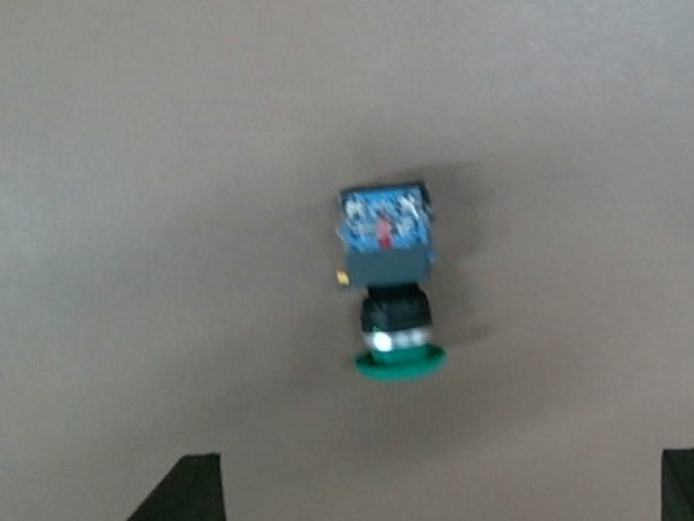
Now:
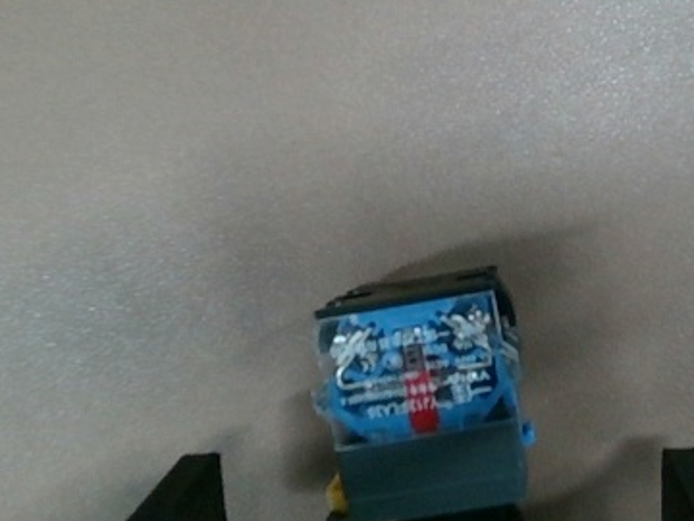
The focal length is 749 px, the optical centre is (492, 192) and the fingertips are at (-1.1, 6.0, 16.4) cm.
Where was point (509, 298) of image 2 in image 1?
[427, 192]
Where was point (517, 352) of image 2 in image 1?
[428, 217]
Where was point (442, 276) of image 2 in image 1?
[398, 182]
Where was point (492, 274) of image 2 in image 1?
[421, 181]
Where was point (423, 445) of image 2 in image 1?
[383, 253]
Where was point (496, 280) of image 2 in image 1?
[422, 184]
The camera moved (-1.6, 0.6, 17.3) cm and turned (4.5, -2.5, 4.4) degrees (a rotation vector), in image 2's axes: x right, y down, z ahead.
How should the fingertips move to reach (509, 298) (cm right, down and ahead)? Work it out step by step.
In image 1: (427, 192)
Lens distortion: small
Without the rotation = (427, 192) rotated by (-4.5, 2.5, -4.4) degrees = (462, 255)
Disparity in x = 462 - 509 = -47 px
Pixels from centre = 462 - 492 = -30 px
Depth = (focal length * move right - pixels from centre * move ahead) / disparity = (749 * (-1.6) - (-30) * 17.3) / (-47) = (-1198.4 - (-519)) / (-47) = -679.4 / (-47) = 14.5 cm
Right of the camera = (x - centre x) * depth / focal length = (509 - 492) * 14.5 / 749 = 0.3 cm
Down from the camera = (y - centre y) * depth / focal length = (298 - 192) * 14.5 / 749 = 2.1 cm
From the fingertips = (right, down, depth) - fingertips = (0.3, 2.1, 14.5) - (-1.1, 6.0, 16.4) = (1.4, -3.9, -1.9) cm
Is that point where the fingertips would close? no
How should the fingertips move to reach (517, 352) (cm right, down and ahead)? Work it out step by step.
In image 1: (428, 217)
Lens distortion: small
Without the rotation = (428, 217) rotated by (-4.5, 2.5, -4.4) degrees = (465, 280)
Disparity in y = 280 - 352 = -72 px
Pixels from centre = 280 - 192 = 88 px
Depth = (focal length * move down - pixels from centre * move ahead) / disparity = (749 * 0.6 - 88 * 17.3) / (-72) = (449.4 - 1522.4) / (-72) = -1073 / (-72) = 14.9 cm
Right of the camera = (x - centre x) * depth / focal length = (517 - 492) * 14.9 / 749 = 0.5 cm
Down from the camera = (y - centre y) * depth / focal length = (352 - 192) * 14.9 / 749 = 3.2 cm
From the fingertips = (right, down, depth) - fingertips = (0.5, 3.2, 14.9) - (-1.1, 6.0, 16.4) = (1.6, -2.8, -1.5) cm
Is that point where the fingertips would close? no
